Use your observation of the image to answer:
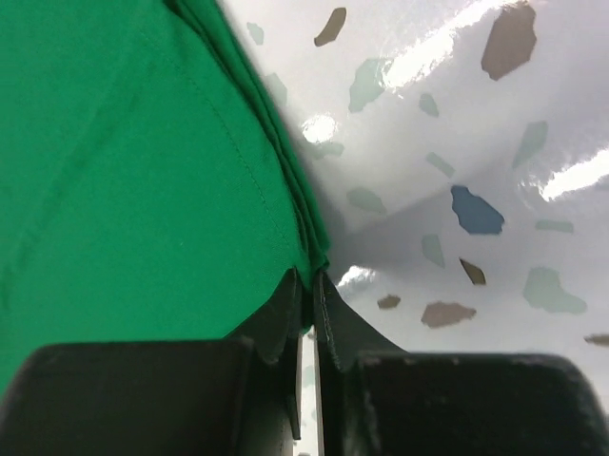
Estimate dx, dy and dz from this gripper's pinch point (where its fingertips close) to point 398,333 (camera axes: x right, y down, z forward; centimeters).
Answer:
(3.8, 2.5, 1.0)

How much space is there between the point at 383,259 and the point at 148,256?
130mm

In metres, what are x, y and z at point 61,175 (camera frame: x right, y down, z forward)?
(-0.135, -0.032, 0.199)

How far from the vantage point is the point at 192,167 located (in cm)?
16.8

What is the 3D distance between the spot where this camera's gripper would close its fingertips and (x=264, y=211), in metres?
0.037

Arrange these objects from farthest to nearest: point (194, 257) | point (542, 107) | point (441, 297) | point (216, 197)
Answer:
point (194, 257) > point (216, 197) > point (441, 297) > point (542, 107)

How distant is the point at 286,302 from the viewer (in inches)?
4.19

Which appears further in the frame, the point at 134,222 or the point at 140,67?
the point at 134,222

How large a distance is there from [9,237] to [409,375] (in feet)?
0.948

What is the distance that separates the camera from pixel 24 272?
0.249 metres

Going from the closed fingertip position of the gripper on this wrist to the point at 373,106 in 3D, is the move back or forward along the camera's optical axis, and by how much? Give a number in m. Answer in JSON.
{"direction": "back", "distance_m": 0.023}

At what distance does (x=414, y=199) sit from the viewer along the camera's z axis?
5.26 inches

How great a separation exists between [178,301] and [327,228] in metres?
0.106

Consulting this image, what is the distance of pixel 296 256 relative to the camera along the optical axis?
0.160 meters

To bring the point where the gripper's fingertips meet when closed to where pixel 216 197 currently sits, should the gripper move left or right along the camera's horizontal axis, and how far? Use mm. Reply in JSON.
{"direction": "left", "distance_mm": 42}

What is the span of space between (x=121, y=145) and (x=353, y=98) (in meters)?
0.115

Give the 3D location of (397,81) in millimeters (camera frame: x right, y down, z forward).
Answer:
(28, -49, 121)

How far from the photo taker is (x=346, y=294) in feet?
0.530

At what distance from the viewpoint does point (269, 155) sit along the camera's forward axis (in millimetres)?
148

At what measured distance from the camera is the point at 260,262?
0.175 metres

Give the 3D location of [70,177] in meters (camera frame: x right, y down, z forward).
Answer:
(-0.129, -0.030, 0.198)

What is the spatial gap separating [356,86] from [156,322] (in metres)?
0.175

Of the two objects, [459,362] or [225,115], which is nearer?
[459,362]

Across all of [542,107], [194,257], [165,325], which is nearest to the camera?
[542,107]

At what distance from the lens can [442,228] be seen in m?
0.134

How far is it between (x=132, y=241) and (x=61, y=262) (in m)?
0.068

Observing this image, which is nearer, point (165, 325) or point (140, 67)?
point (140, 67)
